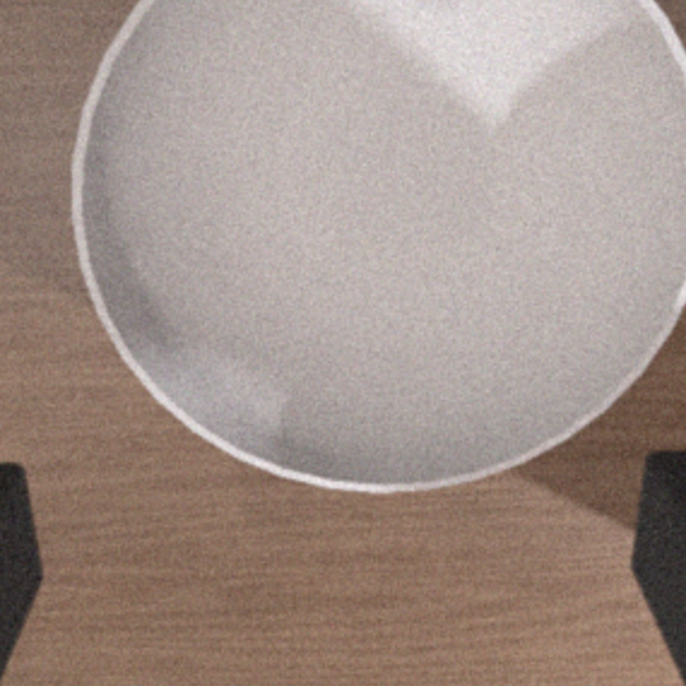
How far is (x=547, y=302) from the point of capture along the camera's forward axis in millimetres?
316

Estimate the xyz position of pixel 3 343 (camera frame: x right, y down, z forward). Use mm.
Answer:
(-135, -1, 340)

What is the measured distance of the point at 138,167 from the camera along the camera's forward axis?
281mm

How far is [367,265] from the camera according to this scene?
32.4cm

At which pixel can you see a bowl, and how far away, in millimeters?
(393,184), 310 millimeters

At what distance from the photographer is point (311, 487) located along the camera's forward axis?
0.37 m

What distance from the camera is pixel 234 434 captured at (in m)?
0.30

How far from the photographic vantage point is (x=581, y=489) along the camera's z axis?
0.38 m

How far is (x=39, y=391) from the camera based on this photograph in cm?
35.0

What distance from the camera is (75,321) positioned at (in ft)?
1.10

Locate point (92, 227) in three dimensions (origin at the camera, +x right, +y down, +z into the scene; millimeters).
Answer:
(-79, -37, 268)
